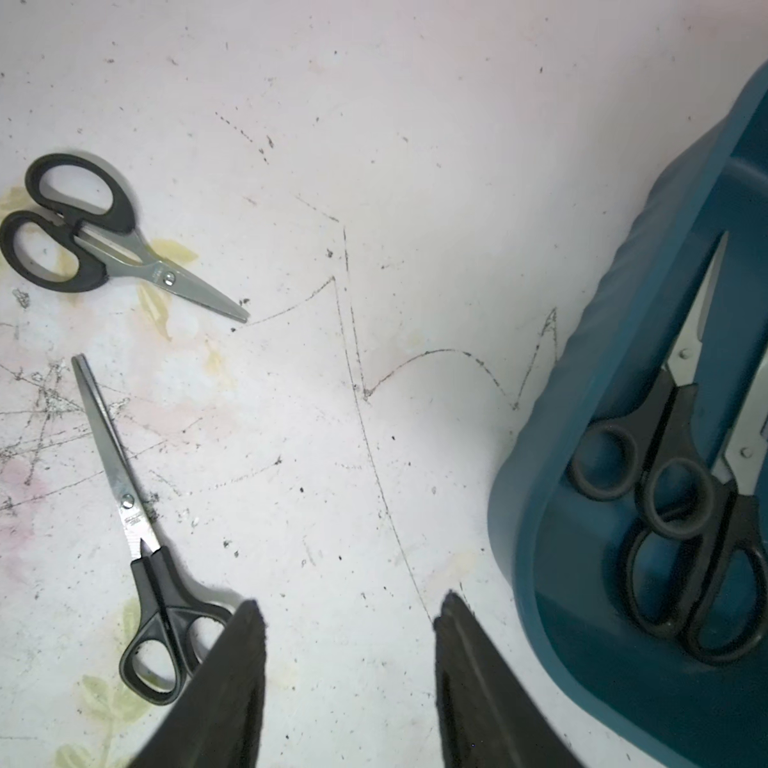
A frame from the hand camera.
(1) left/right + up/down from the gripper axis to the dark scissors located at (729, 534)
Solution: 172 millimeters to the right, 59 millimeters down
